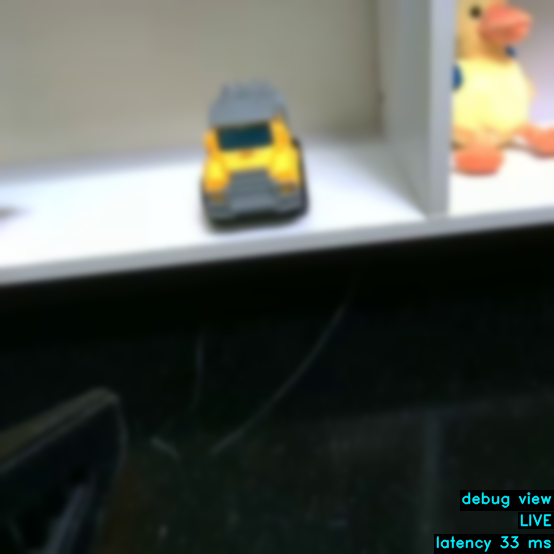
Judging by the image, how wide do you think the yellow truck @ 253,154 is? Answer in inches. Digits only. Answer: 2.1
